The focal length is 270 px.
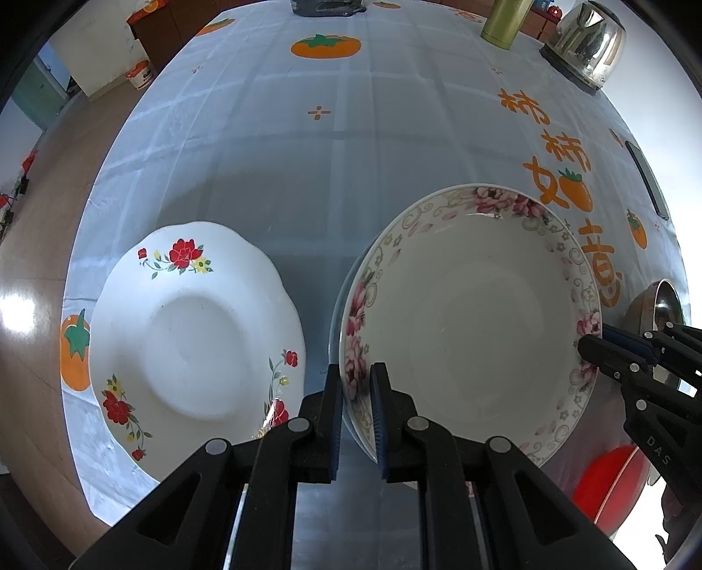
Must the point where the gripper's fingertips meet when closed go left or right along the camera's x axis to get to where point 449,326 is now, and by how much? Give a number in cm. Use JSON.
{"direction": "right", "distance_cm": 5.6}

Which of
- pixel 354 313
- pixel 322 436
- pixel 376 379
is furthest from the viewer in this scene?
pixel 354 313

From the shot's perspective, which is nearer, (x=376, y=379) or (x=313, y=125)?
(x=376, y=379)

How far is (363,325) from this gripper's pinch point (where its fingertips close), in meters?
0.024

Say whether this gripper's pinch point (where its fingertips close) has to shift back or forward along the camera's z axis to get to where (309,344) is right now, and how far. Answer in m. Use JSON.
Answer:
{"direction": "forward", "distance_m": 0.033}

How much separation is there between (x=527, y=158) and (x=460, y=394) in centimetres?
23.1

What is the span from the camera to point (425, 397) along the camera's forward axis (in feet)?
0.476

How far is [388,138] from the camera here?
0.193m

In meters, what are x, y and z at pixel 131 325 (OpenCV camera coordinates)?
(-0.165, 0.018, 0.150)

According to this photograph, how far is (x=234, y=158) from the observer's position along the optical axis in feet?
0.613

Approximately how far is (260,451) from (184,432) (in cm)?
13.3

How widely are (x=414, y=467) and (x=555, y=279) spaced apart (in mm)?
155

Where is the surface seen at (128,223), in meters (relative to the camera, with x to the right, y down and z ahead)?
(-0.207, -0.072, 0.176)

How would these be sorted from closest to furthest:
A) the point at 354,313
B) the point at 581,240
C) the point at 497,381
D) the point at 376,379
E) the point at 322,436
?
1. the point at 322,436
2. the point at 376,379
3. the point at 354,313
4. the point at 497,381
5. the point at 581,240

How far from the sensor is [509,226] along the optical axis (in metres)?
0.142

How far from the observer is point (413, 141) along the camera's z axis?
19.3cm

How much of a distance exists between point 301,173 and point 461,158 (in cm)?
13.3

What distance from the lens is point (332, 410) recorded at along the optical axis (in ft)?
0.284

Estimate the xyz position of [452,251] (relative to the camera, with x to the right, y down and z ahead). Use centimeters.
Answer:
(5.8, -2.9, 14.9)

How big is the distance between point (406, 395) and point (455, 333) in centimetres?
7.0

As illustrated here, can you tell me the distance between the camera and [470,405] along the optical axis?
148 mm

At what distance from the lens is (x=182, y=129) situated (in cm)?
19.5

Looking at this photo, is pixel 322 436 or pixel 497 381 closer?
pixel 322 436

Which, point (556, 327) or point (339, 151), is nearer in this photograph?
point (556, 327)

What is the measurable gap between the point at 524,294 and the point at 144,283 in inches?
10.32

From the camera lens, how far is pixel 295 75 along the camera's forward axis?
0.208 m

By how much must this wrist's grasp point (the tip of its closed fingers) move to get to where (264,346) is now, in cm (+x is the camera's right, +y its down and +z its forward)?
(-5.2, -0.9, 1.9)
